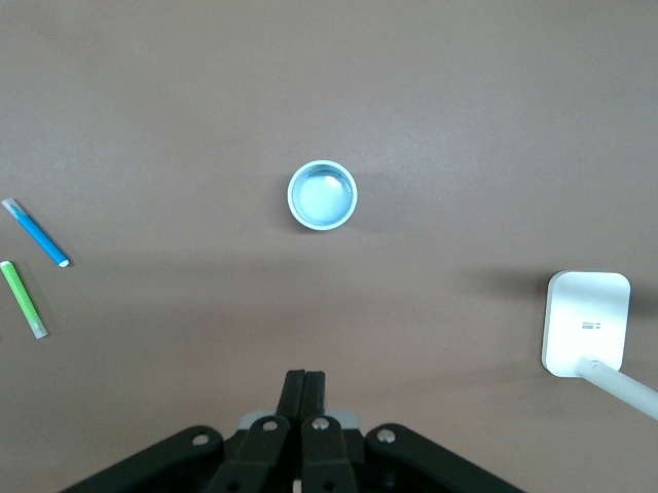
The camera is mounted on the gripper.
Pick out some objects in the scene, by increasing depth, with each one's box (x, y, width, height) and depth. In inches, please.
light blue round bowl: [288, 160, 70, 70], 22.6 in
blue marker: [2, 198, 67, 69], 23.6 in
white lamp: [542, 271, 116, 149], 23.9 in
green marker: [0, 261, 47, 78], 24.2 in

